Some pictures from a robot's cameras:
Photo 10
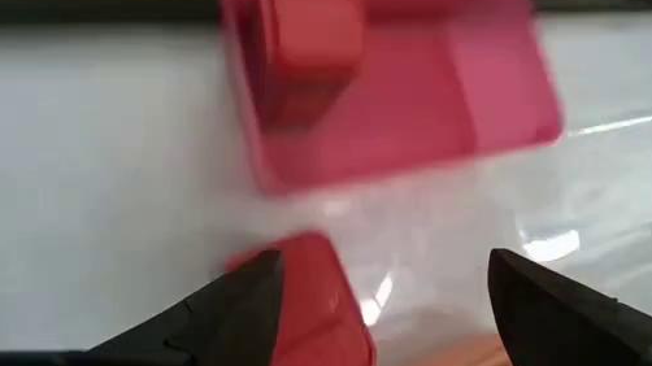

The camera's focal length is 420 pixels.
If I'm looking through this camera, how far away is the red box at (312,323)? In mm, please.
164 millimetres.
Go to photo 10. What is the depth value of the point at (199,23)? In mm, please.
264 millimetres.
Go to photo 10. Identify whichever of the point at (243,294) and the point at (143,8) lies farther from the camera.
The point at (143,8).
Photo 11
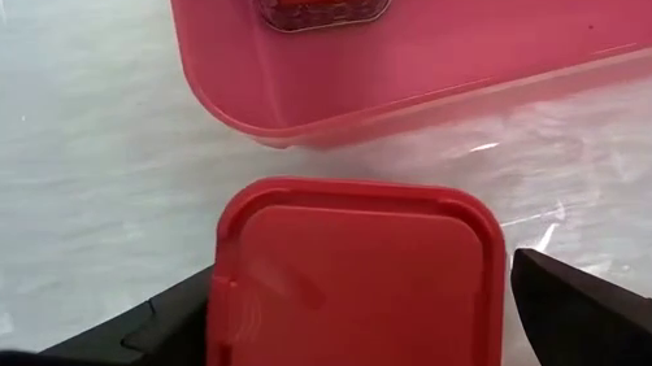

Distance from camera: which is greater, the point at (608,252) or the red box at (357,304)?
The point at (608,252).
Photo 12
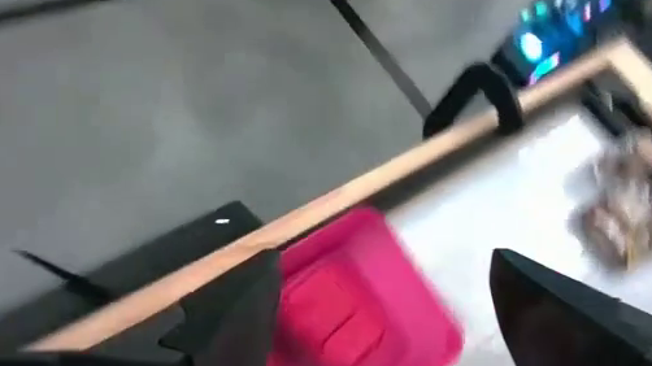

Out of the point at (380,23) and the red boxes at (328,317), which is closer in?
The red boxes at (328,317).
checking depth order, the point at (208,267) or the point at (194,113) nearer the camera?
The point at (208,267).
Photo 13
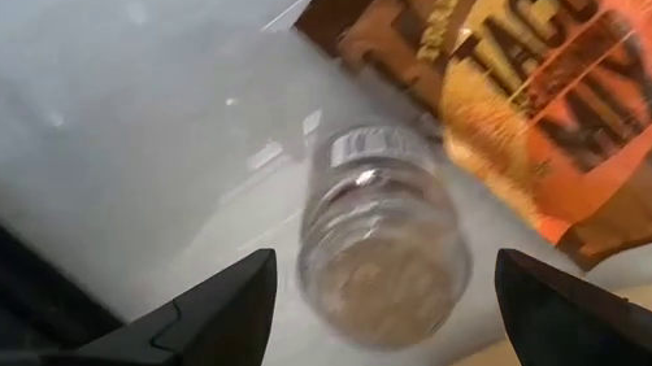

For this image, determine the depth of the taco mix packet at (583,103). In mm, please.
112 millimetres.
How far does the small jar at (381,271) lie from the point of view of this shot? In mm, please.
88 millimetres.
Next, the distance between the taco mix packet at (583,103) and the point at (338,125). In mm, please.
71 millimetres.
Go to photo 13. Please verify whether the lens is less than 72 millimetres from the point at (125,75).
Nope.
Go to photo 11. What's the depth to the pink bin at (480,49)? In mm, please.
151 millimetres.
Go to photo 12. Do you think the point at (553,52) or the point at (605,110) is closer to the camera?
The point at (605,110).
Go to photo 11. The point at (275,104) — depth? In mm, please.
153 millimetres.
